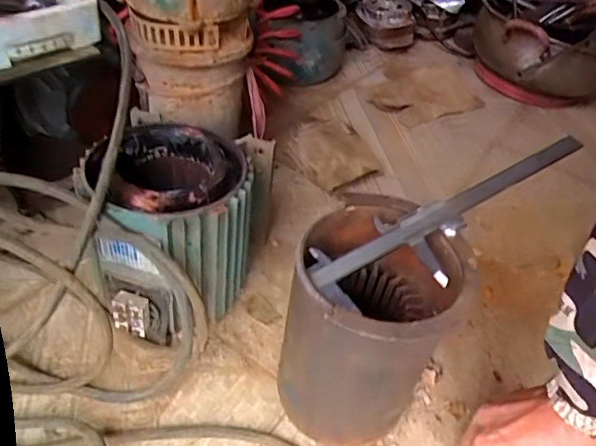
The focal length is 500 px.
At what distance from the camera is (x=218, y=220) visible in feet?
1.474

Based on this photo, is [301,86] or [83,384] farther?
[301,86]

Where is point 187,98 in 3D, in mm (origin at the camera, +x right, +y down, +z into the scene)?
(-128, -144, 584)

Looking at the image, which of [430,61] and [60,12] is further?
[430,61]

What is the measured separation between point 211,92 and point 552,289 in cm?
48.6

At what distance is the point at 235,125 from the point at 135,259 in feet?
0.882

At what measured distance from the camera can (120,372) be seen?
0.494m

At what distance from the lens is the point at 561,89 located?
104.0 centimetres

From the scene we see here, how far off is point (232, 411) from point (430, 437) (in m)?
0.189

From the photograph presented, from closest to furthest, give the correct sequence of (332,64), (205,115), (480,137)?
(205,115), (480,137), (332,64)

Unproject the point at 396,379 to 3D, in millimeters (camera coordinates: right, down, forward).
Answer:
(76, 120, 387)

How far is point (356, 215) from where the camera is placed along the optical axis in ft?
1.393

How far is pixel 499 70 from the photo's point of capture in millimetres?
1043

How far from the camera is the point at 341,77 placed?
3.429 ft

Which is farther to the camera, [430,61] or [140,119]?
[430,61]

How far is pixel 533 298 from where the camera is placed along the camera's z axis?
62.5cm

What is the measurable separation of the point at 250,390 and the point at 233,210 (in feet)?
0.587

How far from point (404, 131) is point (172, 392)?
2.004 feet

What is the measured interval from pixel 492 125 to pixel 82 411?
0.820m

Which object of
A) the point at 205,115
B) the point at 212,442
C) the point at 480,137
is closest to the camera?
the point at 212,442

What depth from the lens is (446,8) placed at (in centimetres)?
116.5

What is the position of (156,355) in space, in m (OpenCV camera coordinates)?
(-0.141, 0.133, 0.504)

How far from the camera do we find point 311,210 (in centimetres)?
70.7
